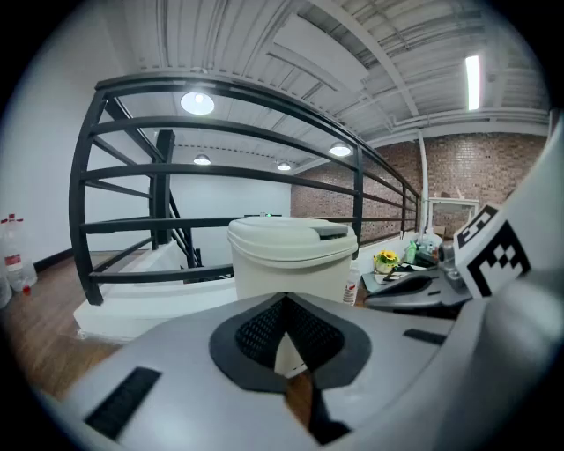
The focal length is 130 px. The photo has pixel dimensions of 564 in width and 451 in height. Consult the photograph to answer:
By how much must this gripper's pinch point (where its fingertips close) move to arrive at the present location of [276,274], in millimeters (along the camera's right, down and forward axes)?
(-17, 6, 50)

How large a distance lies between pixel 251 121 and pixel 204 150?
6.553 ft

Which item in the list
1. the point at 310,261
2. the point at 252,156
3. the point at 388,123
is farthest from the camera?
the point at 252,156

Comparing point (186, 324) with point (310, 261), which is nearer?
point (186, 324)

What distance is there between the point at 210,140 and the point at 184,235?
331.1 cm

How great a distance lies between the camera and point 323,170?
165.10 inches

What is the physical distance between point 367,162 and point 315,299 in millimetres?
4315

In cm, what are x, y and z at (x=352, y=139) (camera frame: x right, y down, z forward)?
(45.4, -57.7, 73.1)

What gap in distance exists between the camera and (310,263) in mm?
154

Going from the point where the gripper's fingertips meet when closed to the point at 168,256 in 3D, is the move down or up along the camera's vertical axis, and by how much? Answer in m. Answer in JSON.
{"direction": "down", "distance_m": 0.230}

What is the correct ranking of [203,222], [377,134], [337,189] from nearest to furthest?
[203,222], [337,189], [377,134]

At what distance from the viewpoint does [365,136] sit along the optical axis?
3.159 m

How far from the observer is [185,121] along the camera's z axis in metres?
0.321

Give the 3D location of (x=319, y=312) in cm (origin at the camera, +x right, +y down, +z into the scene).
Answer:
(2.3, 5.4, 7.5)

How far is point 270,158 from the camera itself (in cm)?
494.4

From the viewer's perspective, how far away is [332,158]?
661 mm

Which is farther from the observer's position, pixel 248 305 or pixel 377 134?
pixel 377 134

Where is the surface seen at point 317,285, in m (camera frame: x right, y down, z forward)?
(0.049, 0.084, 0.178)

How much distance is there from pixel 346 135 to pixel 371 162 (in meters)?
3.383

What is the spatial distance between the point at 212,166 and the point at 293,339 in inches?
19.24

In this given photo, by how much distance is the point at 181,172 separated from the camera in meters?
0.349

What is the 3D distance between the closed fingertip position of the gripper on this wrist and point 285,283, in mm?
54

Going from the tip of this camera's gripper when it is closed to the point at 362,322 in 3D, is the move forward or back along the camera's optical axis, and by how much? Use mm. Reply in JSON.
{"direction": "back", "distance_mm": 53}

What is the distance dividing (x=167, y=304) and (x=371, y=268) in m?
1.211

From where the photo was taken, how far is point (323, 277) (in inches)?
7.11

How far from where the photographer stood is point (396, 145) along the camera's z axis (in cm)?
254.1

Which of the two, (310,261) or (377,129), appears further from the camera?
(377,129)
